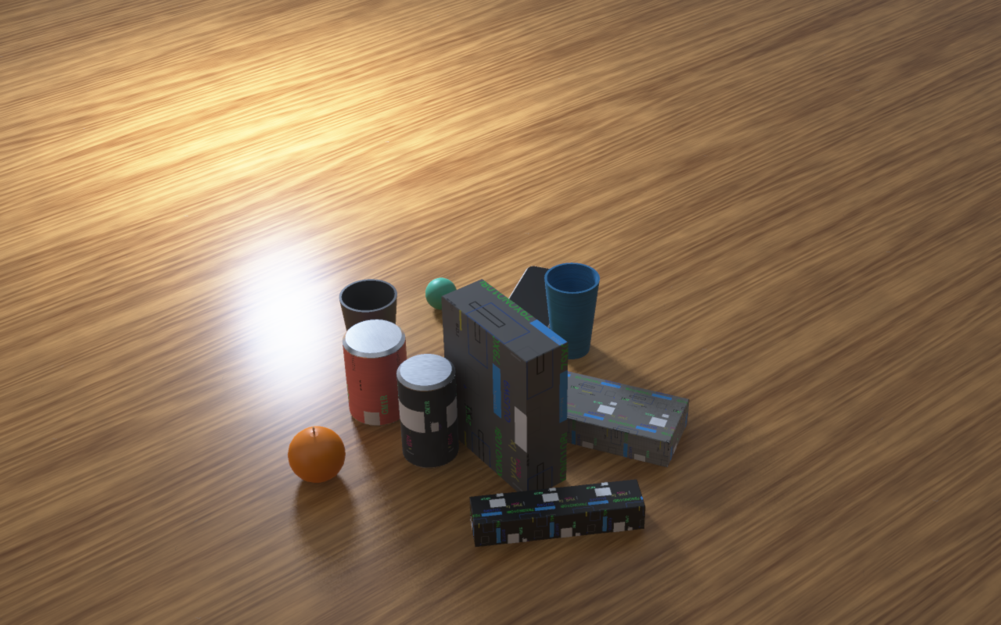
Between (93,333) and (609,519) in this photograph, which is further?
(93,333)

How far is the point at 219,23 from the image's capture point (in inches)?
103.88

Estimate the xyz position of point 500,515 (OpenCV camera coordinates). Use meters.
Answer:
(0.000, 0.217, 1.481)

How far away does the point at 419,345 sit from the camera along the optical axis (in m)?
1.79

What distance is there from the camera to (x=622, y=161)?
217.6 centimetres

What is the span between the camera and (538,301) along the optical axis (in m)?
1.85

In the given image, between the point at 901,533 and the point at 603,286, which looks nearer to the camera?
the point at 901,533

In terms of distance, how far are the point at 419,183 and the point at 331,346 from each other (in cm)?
42.9

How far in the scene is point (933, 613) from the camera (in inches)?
55.23

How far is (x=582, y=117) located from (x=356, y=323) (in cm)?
76.9

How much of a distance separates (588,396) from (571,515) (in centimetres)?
19.8

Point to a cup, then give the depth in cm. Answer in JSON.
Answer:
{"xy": [572, 305], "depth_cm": 170.0}

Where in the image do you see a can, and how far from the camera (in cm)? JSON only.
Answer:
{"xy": [374, 370], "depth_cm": 160.5}

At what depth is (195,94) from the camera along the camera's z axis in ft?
7.86

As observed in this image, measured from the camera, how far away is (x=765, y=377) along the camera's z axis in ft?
5.65

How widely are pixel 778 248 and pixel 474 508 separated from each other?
0.70 metres

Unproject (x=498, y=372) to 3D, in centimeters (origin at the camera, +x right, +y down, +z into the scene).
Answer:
(-0.2, 6.5, 149.2)

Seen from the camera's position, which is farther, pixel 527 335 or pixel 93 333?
pixel 93 333

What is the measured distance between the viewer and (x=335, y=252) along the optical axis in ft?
6.47
